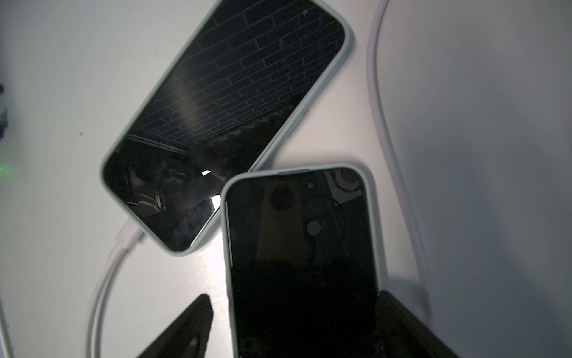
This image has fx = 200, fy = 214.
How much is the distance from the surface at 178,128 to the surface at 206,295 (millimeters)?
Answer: About 84mm
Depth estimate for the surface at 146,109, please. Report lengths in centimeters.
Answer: About 11.5cm
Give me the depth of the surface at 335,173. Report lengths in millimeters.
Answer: About 103mm
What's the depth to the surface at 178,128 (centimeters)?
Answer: About 11.3cm
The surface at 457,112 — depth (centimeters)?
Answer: About 10.6cm
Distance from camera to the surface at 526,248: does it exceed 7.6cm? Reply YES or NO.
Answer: YES
